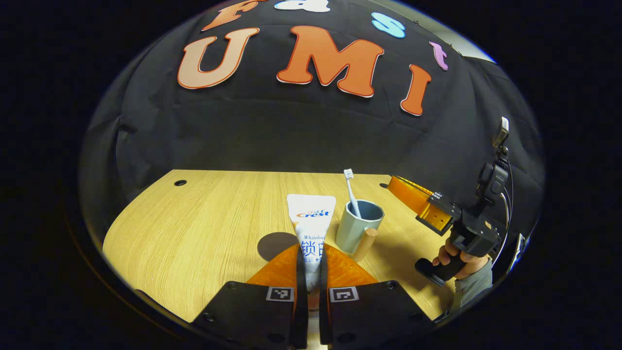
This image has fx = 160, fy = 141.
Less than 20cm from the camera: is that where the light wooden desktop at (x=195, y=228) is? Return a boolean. false
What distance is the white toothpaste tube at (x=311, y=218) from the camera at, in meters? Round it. 0.14
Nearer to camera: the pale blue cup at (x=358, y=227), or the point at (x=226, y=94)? pale blue cup at (x=358, y=227)
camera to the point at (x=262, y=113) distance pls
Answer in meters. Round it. 0.50
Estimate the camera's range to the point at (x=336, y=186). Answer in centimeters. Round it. 62
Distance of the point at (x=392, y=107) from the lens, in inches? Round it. 22
